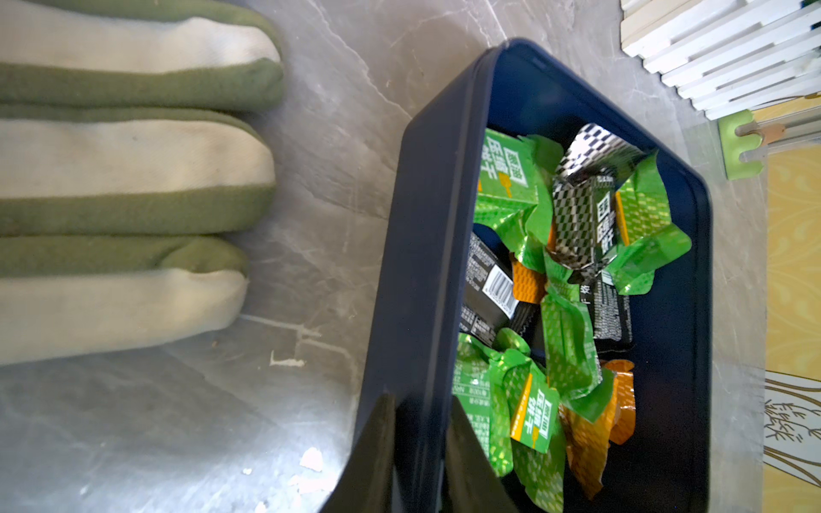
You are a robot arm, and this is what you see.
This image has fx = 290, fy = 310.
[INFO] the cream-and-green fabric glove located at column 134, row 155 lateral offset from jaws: Left 85 mm.
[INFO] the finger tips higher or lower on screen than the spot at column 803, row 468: Higher.
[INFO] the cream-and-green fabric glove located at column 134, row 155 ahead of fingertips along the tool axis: 28 mm.
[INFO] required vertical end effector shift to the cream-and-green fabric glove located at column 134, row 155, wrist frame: Up 72 mm.
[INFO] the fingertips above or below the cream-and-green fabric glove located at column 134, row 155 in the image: Below.
